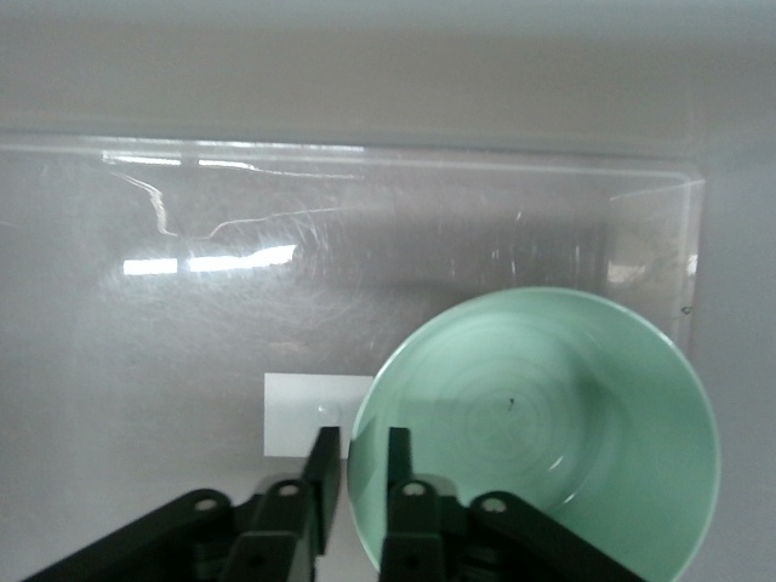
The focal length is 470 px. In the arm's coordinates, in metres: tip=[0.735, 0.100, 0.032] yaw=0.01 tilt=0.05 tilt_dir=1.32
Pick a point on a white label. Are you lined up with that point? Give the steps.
White label: pixel (303, 412)
Going straight down, the gripper lands at: (362, 473)
Gap right in the picture: about -0.026 m
Gap up in the picture: about 0.012 m
Picture right, in the arm's axes = (cos(yaw), sin(yaw)) = (cos(0.01), sin(0.01)) = (1.000, 0.010)
Picture up, in the arm's axes = (-sin(yaw), cos(yaw)) = (-0.010, 1.000)
Move = gap right * picture right + gap up * picture up = -0.026 * (1.000, 0.010) + 0.012 * (-0.010, 1.000) = (-0.026, 0.012) m
Goal = tip + move = (0.735, 0.100) + (-0.026, 0.012) = (0.709, 0.112) m
Length of the move = sqrt((-0.026)^2 + 0.012^2) = 0.029 m
Lined up (within 0.02 m)? 0.029 >= 0.02, so no
